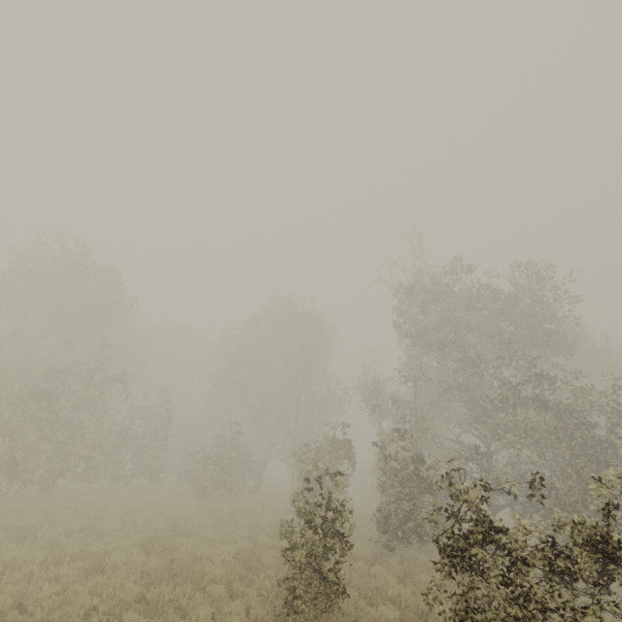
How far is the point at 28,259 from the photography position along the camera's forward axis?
2084 cm

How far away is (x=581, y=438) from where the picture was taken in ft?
38.5

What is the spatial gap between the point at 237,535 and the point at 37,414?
10773 mm

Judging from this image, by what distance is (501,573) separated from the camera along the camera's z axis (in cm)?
438

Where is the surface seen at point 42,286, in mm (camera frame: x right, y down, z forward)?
(-17335, -1599, 20062)

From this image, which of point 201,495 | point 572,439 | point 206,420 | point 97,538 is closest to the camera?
point 97,538

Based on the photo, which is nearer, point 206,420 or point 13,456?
point 13,456

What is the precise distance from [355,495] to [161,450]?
17180mm

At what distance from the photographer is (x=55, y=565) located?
835cm

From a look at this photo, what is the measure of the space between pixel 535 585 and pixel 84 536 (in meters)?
12.4

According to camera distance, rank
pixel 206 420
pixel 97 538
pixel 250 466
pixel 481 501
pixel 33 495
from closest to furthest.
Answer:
1. pixel 481 501
2. pixel 97 538
3. pixel 33 495
4. pixel 250 466
5. pixel 206 420

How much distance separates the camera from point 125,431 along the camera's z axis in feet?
55.2

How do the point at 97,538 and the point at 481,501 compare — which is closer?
the point at 481,501

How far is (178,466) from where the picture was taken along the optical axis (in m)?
27.0

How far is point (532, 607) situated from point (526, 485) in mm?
16567

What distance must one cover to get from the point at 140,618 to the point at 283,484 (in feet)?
82.6

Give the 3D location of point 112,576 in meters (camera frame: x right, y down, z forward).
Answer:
(-4.86, 6.50, 7.60)

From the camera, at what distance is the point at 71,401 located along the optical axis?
15.5 meters

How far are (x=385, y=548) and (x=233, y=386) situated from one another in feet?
53.2

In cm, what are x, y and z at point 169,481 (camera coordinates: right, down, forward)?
(-1022, 1232, 2247)

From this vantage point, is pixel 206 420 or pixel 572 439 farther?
pixel 206 420

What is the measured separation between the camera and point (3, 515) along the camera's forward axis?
1180 cm

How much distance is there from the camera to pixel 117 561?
323 inches
